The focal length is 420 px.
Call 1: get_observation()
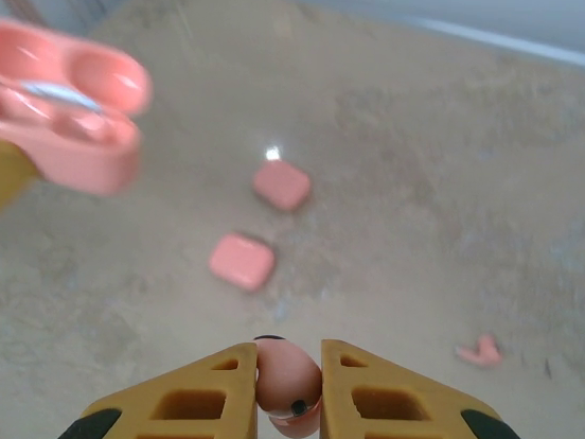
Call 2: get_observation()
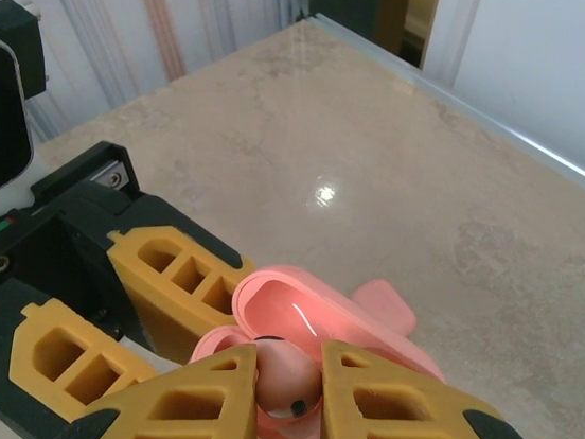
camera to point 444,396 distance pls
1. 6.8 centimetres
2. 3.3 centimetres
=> 1.
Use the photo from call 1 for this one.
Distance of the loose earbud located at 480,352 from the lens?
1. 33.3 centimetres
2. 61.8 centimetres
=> 1.
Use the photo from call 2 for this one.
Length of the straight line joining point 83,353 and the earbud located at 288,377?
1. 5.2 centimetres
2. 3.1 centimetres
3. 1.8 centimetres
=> 1.
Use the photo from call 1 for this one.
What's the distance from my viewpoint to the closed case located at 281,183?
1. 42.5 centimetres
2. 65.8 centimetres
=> 1.
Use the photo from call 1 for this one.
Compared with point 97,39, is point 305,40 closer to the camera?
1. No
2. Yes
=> 2.
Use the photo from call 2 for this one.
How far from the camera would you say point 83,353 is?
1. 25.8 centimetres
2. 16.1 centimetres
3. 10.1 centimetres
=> 3.
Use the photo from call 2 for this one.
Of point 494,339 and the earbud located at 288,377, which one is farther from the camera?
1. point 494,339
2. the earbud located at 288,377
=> 1.
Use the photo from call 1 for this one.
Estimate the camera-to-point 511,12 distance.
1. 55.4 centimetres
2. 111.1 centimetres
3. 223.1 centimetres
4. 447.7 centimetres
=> 1.
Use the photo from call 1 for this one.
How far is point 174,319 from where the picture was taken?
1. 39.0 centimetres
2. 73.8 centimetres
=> 1.
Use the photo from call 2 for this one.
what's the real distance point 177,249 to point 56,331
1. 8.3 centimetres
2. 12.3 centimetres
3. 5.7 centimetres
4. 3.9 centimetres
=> 4.
